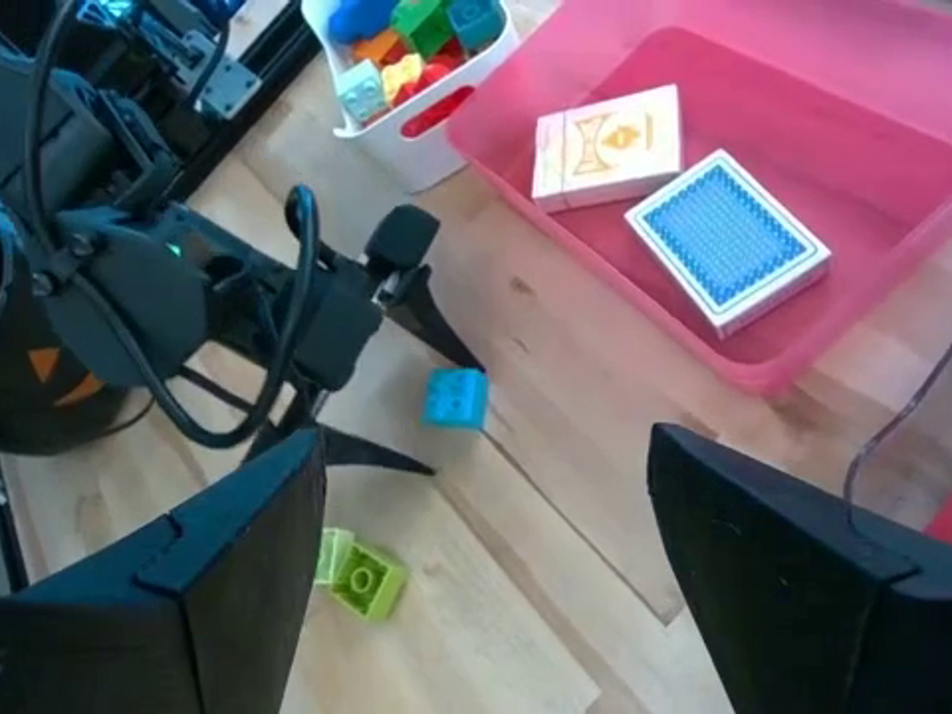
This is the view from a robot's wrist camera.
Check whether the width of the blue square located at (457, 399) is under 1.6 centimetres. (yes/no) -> No.
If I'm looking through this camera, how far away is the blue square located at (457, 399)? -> The depth is 38.5 centimetres.
